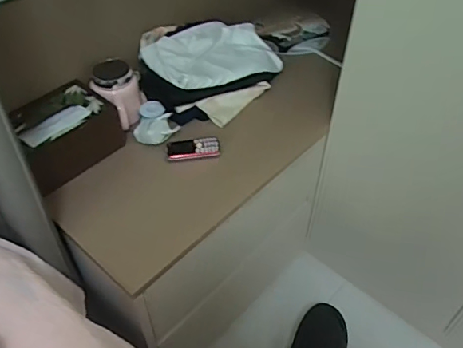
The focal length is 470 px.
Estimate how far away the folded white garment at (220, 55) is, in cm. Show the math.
Edge pixels: (149, 68), (265, 42)
Physical size ≈ 25.1 cm
Apparent size = √((265 − 149)² + (68 − 42)²) = 119 px
Distance = focal length × physical size ÷ apparent size = 470 × 25.1 ÷ 119 = 99.1 cm
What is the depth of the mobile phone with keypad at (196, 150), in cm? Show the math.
Edge pixels: (166, 152), (220, 146)
Physical size ≈ 10.3 cm
Apparent size = √((220 − 166)² + (152 − 146)²) = 54 px
Distance = focal length × physical size ÷ apparent size = 470 × 10.3 ÷ 54 = 89.6 cm
